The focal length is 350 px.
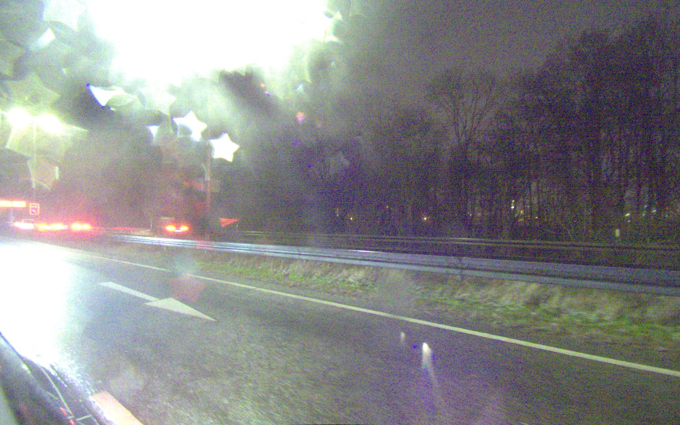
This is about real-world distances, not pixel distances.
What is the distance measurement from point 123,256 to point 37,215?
25008mm

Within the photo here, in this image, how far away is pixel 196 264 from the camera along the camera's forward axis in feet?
35.7

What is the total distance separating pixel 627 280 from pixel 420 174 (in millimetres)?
20462

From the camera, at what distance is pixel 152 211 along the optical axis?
4437cm

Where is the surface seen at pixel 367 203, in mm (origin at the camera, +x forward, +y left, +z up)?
(28076, -2557, 587)

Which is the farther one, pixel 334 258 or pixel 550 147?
pixel 550 147

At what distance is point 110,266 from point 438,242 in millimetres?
13255

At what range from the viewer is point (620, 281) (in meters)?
4.58

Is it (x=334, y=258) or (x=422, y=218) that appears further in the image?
(x=422, y=218)

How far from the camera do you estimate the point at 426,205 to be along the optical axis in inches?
873

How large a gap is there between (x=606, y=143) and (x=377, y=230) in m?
16.7

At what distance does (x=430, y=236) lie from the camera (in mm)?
20953

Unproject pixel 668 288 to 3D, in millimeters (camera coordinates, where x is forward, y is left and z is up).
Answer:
(4273, -4041, -911)

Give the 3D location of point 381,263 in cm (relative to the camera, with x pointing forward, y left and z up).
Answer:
(699, -93, -101)

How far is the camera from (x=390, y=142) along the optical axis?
23.2 metres

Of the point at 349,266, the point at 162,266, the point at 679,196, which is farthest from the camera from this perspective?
the point at 679,196

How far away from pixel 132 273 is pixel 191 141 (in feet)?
131

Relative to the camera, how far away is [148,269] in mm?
10166

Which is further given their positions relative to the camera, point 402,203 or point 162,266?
point 402,203

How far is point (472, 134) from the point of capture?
39.5 m

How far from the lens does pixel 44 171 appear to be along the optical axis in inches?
1248

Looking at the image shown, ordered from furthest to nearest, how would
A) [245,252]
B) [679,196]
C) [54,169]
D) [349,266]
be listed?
[54,169] > [679,196] > [245,252] > [349,266]

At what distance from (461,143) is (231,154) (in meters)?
38.8
